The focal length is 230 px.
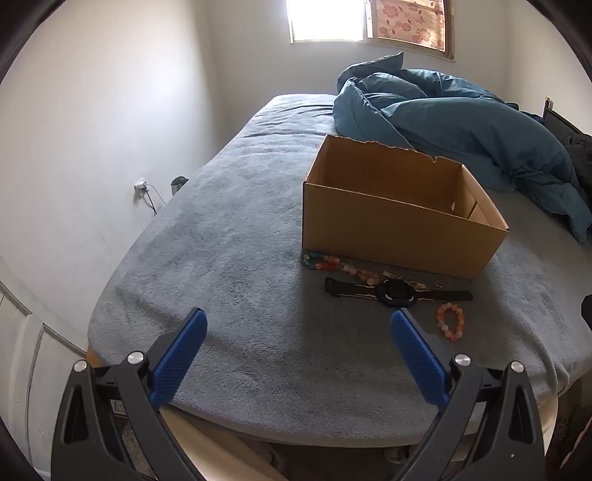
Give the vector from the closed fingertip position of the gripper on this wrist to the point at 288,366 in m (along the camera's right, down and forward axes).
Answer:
(-0.009, 0.091, 0.091)

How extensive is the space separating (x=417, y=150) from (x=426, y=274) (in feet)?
1.414

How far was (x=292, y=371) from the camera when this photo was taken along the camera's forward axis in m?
0.217

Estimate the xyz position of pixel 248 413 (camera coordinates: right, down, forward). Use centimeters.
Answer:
(-5.0, 16.9, 18.5)

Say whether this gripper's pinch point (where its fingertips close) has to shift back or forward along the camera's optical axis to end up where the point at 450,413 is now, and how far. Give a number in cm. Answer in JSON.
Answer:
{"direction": "back", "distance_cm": 9.1}

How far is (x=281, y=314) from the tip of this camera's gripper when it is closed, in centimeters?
14.3

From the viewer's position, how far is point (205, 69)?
1354mm

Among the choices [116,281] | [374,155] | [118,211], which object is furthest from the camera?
[118,211]

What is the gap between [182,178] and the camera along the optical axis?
4.101 feet

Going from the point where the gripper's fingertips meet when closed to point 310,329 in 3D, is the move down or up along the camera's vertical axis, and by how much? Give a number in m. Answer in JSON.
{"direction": "down", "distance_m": 0.058}

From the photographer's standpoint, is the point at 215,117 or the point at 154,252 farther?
the point at 215,117

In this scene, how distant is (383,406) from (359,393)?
31 mm

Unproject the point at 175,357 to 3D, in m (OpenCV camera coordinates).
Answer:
(-0.047, 0.043, 0.073)

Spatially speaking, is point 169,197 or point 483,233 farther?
point 169,197

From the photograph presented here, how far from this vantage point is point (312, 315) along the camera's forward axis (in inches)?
10.43

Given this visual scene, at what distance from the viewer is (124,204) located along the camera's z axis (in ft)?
3.134

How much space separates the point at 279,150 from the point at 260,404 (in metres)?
0.630

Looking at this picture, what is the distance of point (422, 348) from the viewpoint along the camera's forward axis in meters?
0.072

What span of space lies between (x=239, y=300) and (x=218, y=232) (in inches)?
5.75

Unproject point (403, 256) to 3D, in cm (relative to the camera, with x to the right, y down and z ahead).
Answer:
(15.1, 1.0, 29.8)

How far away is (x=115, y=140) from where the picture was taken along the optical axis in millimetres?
808

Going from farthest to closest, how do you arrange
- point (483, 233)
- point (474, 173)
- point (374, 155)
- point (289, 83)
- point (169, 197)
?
1. point (289, 83)
2. point (169, 197)
3. point (474, 173)
4. point (374, 155)
5. point (483, 233)

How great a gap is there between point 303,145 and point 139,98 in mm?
1120

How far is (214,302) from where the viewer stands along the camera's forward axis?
277mm

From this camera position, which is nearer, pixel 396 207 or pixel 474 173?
pixel 396 207

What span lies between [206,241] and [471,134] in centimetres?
71.8

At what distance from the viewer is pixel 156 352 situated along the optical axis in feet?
0.223
